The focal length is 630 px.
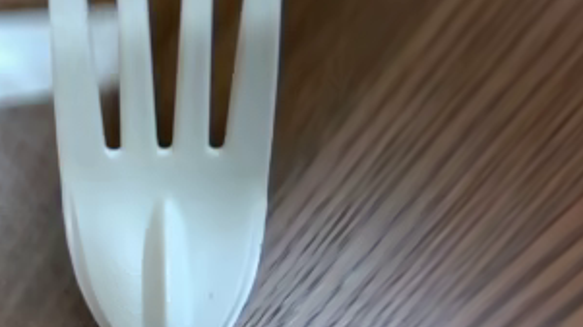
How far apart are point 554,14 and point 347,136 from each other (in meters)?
0.029

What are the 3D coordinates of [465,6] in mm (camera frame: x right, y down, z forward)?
(21, -19, 84)

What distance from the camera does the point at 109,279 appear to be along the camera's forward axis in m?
0.083

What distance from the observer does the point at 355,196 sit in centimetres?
9.1

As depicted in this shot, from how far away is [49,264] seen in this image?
86 millimetres

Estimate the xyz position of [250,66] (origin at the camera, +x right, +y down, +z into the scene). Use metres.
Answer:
(-0.005, -0.012, 0.080)

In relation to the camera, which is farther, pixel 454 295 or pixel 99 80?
pixel 454 295

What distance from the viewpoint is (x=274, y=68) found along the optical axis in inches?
3.18

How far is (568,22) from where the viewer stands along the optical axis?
8.7cm

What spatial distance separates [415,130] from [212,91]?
0.028 meters

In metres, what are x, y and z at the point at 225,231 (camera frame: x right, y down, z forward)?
(-0.009, 0.009, 0.085)

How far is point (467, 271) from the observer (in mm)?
99

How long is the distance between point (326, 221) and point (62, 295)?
0.040 meters

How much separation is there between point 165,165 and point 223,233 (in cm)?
1.2

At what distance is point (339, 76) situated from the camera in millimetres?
84

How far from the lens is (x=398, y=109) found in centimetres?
8.7

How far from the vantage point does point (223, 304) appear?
0.286 feet

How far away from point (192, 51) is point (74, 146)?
2.0 centimetres

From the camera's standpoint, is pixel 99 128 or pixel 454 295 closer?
pixel 99 128

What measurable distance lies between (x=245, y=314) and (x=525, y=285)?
42 millimetres
